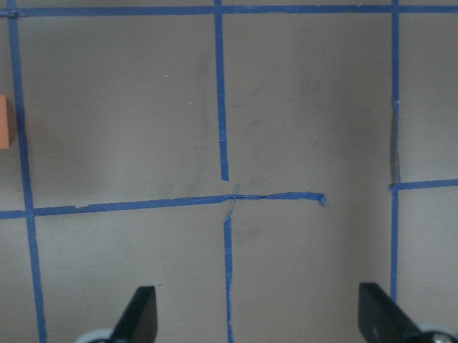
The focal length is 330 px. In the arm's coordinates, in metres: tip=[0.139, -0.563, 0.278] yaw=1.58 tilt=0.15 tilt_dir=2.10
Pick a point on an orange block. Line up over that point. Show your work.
Orange block: at (3, 114)
Spot straight below the gripper: (214, 210)
Gap right in the picture ≈ -0.247 m
Gap up in the picture ≈ 0.125 m
Picture right, in the arm's axes = (cos(yaw), sin(yaw)) = (cos(1.58), sin(1.58)) = (-0.009, 1.000)
Picture up, in the arm's axes = (-sin(yaw), cos(yaw)) = (-1.000, -0.009)
Move = gap right × picture right + gap up × picture up = -0.247 × (-0.009, 1.000) + 0.125 × (-1.000, -0.009) = (-0.123, -0.248) m
New position = tip + move = (0.139, -0.563) + (-0.123, -0.248) = (0.016, -0.811) m
Length of the move = √((-0.123)² + (-0.248)²) = 0.277 m
Lined up to begin with (within 0.02 m)? 0.277 ≥ 0.02, so no
